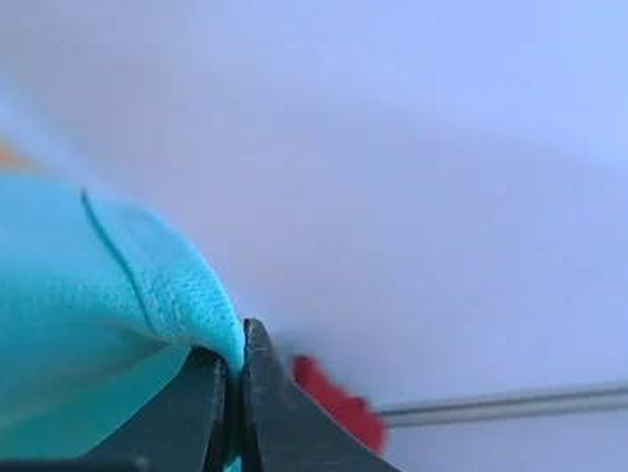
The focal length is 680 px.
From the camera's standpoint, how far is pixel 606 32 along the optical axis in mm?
478

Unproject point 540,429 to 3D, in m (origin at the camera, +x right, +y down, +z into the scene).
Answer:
(0.316, 0.273, 0.989)

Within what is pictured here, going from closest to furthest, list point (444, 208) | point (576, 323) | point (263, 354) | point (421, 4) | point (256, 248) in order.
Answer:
point (263, 354) → point (421, 4) → point (444, 208) → point (256, 248) → point (576, 323)

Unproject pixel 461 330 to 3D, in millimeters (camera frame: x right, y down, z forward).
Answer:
(176, 114, 843)

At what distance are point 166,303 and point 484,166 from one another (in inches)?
19.87

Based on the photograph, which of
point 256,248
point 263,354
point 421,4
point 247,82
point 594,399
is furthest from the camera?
point 594,399

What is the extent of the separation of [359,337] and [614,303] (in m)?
0.29

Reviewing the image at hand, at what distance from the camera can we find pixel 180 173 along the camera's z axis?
0.63m

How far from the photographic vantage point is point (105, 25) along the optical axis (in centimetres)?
49.3

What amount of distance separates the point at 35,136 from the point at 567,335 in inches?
24.87

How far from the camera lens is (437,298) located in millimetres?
783

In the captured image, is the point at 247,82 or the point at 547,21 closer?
the point at 547,21

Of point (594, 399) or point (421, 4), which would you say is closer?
point (421, 4)

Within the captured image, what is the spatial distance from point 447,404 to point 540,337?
0.25 metres

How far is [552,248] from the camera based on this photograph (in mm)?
688

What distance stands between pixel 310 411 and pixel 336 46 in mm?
435

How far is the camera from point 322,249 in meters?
0.72

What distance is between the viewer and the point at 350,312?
82.6 centimetres

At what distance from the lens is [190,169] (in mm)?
625

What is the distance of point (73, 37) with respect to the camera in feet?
1.65

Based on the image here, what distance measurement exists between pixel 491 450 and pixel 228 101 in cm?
69.8

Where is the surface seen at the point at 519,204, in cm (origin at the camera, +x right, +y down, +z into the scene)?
(18.3, -2.8, 63.4)

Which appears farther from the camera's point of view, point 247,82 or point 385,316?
point 385,316
